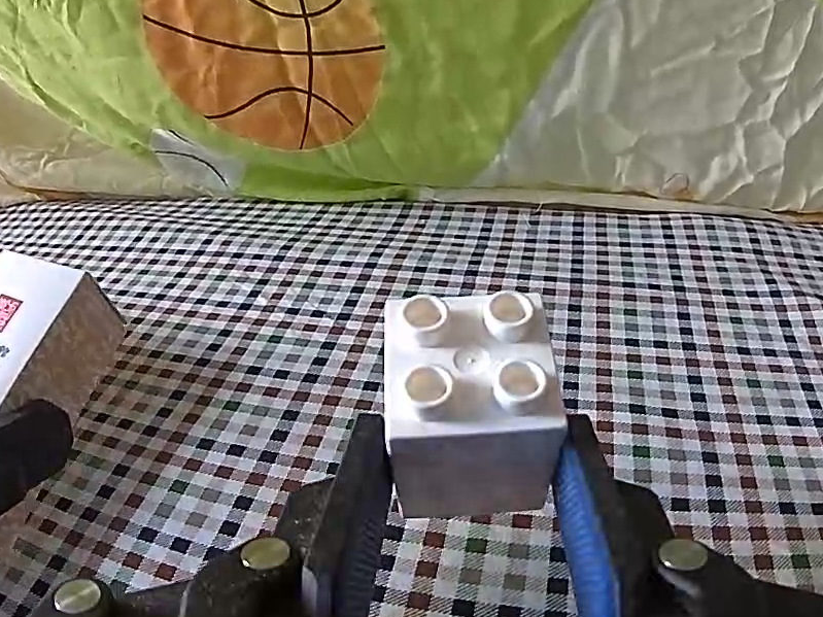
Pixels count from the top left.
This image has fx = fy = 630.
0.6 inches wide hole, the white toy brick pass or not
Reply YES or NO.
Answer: NO.
